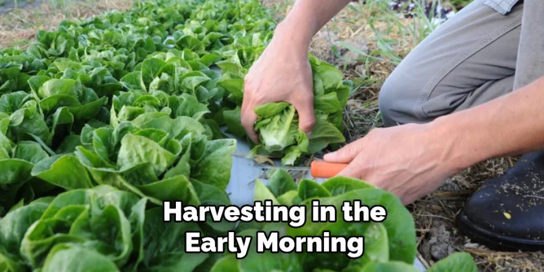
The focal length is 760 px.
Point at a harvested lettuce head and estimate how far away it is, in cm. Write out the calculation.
Location: (288, 119)
Edge pixels: (251, 155), (344, 83)
Span in pixels = √((344 − 251)² + (155 − 83)²) = 118 px
Actual span ≈ 16.5 cm
Depth = focal length × actual span / span in pixels = 760 × 16.5 / 118 = 106.3 cm
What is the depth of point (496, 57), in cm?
115.9
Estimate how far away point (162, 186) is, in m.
0.764
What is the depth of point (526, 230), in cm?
93.1
